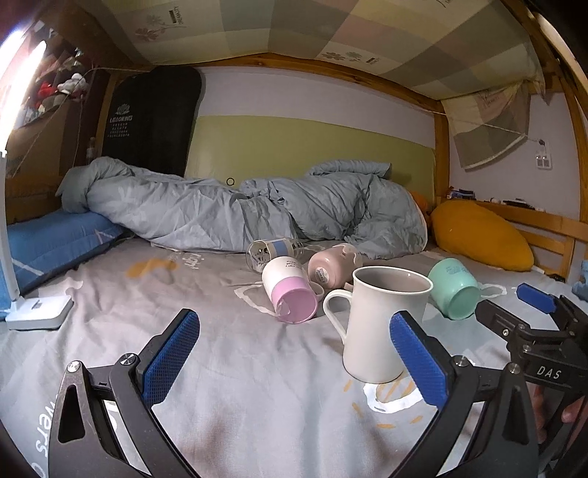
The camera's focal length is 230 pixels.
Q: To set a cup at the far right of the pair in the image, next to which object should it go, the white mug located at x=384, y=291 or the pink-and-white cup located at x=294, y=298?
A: the white mug
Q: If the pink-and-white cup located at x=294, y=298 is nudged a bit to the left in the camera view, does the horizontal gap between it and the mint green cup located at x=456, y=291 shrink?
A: no
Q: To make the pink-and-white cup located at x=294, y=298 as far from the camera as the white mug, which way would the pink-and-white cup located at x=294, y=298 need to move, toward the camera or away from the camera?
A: toward the camera
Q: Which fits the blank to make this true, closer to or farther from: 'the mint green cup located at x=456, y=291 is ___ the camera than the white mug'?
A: farther from
